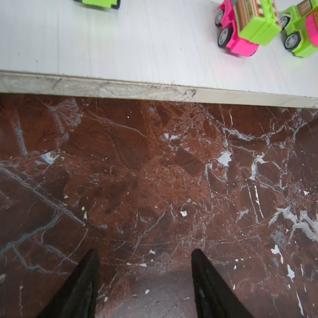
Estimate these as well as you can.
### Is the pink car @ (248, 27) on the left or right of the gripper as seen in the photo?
right

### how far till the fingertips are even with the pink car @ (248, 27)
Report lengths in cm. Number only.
8

